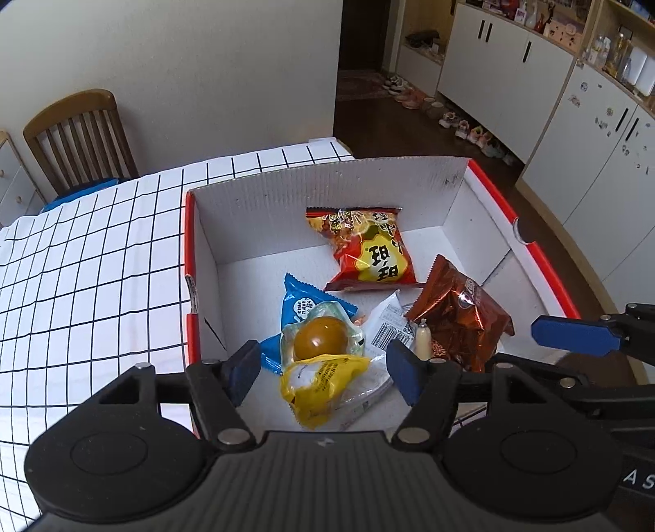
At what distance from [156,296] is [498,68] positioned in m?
2.120

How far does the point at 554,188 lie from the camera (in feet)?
4.420

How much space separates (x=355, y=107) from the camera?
2.061 meters

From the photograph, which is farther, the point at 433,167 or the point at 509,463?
the point at 433,167

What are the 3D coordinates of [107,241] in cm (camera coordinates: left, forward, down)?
(28.8, 33.2, -4.2)

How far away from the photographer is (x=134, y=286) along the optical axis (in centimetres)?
30.0

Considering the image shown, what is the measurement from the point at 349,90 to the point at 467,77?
3.206 ft

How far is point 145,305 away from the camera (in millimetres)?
289

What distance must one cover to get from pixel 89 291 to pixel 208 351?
0.761 ft

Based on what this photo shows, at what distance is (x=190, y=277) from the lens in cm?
18.9

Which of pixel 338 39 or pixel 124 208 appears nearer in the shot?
pixel 124 208

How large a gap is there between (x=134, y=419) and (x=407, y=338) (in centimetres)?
20.5

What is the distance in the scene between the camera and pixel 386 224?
11.04 inches

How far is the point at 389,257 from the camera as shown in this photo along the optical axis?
26.8 cm

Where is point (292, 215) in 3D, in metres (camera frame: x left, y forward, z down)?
(0.031, 0.291, -0.055)

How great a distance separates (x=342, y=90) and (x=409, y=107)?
57.1cm

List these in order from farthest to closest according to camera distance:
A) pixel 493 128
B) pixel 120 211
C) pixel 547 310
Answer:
pixel 493 128, pixel 120 211, pixel 547 310

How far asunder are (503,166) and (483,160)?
0.534 feet

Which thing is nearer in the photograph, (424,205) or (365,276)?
(365,276)

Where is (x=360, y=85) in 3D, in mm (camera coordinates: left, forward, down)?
(-314, 2281, -1618)

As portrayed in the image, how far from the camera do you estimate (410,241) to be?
0.351 metres

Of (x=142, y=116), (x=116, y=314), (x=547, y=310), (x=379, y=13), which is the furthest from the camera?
(x=379, y=13)

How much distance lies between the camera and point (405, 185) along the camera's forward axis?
29.5 centimetres
